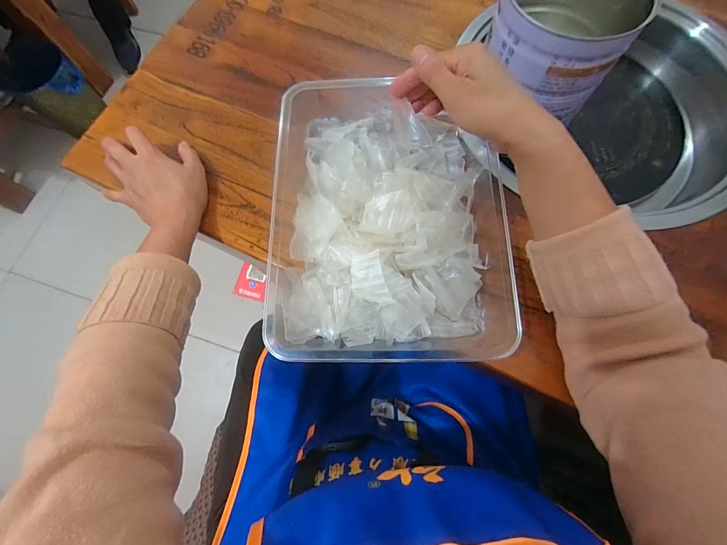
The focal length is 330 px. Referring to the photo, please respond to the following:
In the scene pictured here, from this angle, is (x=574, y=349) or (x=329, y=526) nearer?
(x=329, y=526)

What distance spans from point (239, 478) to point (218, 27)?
2.098 ft

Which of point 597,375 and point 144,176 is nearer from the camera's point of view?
point 597,375

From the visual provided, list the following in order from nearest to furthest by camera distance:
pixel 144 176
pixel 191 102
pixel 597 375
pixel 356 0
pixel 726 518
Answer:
pixel 726 518, pixel 597 375, pixel 144 176, pixel 191 102, pixel 356 0

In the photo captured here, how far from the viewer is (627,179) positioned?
0.437m

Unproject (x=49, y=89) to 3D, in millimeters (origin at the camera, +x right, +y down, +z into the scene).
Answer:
(-1173, -682, 1214)

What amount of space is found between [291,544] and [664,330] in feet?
1.004

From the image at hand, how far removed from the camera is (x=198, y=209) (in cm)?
37.1

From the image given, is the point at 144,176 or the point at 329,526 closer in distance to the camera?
the point at 329,526

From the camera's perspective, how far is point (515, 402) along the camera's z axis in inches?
20.00

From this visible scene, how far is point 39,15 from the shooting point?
46.49 inches

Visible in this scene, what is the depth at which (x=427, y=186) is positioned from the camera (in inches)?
13.12

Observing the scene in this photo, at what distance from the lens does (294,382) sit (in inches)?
21.25

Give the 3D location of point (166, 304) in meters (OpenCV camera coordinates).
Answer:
(-0.172, 0.028, 0.284)

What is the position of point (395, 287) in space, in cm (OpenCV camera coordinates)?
(3.1, 1.5, 31.3)

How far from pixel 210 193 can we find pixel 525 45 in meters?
0.378

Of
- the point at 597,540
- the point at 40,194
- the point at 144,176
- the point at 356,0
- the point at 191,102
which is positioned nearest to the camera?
the point at 597,540

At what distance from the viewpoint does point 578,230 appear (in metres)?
0.260

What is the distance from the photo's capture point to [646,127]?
18.22 inches

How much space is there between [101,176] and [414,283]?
1.384 ft

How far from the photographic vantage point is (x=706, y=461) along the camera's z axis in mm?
193

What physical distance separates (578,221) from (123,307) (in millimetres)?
371

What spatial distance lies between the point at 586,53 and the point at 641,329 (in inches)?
10.03
